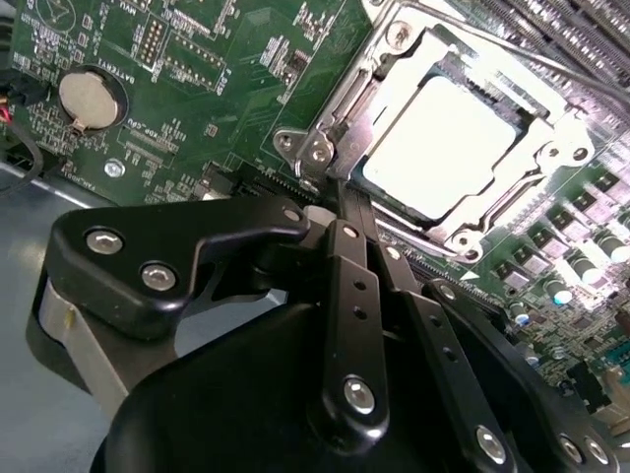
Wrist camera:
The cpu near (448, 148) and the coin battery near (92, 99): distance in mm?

125 mm

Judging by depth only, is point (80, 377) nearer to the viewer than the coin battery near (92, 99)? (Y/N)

Y

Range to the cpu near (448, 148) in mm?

136 mm

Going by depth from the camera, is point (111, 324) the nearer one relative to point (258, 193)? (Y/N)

Y

